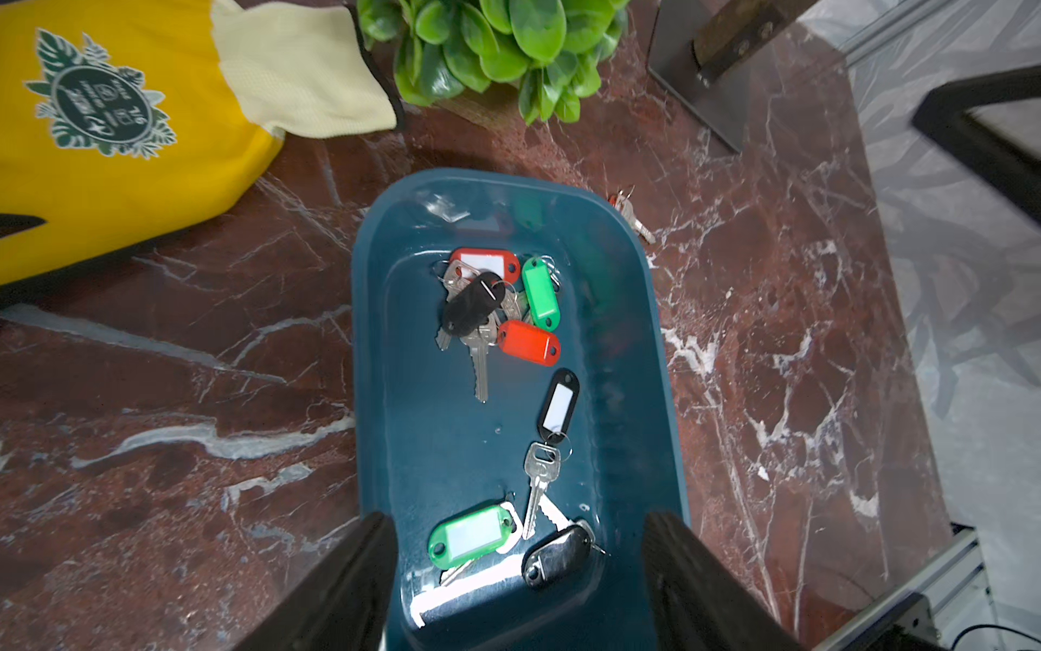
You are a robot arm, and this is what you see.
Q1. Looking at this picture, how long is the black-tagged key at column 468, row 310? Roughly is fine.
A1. 48 millimetres

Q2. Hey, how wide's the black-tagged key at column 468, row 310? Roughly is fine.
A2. 23 millimetres

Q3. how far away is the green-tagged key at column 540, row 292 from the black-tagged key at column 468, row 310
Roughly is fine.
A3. 53 millimetres

